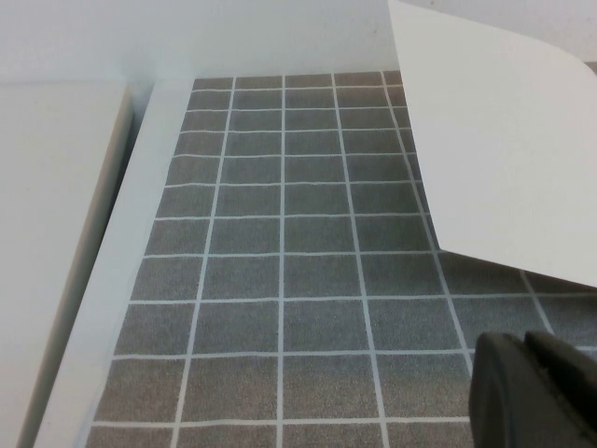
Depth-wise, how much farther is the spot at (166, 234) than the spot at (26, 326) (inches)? 2.3 inches
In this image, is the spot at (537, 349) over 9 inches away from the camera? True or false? false
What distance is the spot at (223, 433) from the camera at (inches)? 10.8 inches
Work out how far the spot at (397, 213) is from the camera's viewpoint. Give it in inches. 15.9 inches
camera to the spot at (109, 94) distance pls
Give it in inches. 21.9 inches
